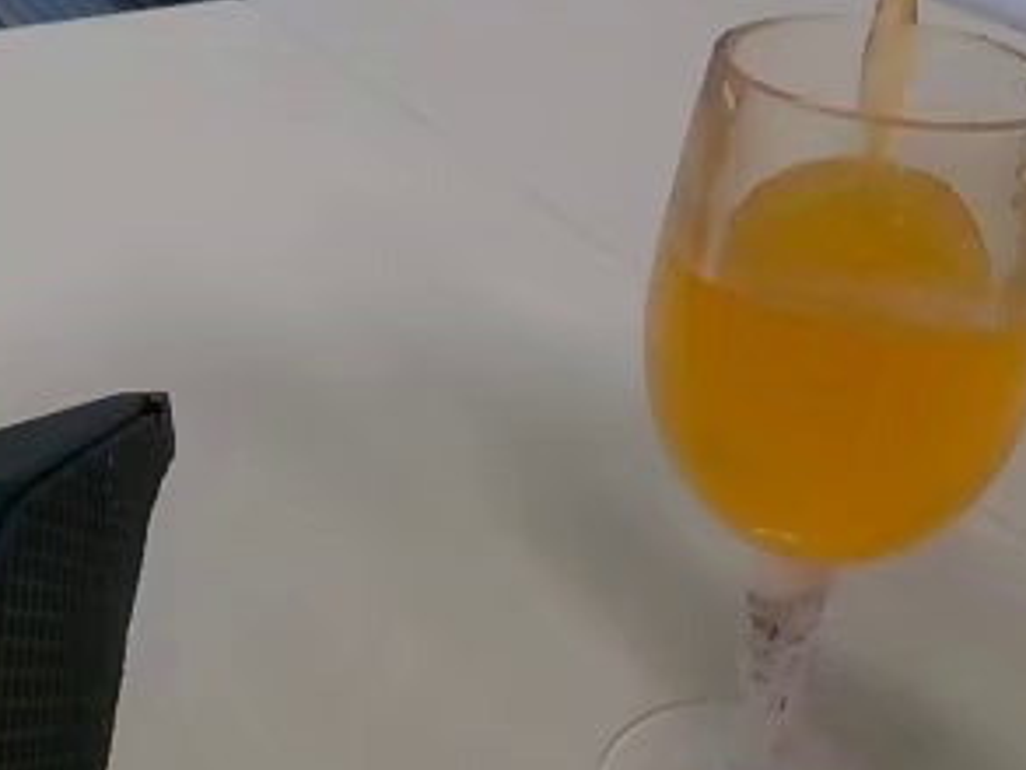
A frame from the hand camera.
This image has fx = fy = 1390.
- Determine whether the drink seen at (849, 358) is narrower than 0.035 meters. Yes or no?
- No
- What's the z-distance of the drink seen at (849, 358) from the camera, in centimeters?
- Looks like 22.8 centimeters.
